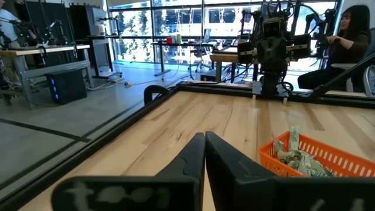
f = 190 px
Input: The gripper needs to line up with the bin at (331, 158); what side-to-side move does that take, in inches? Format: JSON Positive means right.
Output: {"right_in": 9.0}
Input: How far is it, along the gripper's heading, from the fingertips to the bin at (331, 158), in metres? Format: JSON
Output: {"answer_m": 0.172}
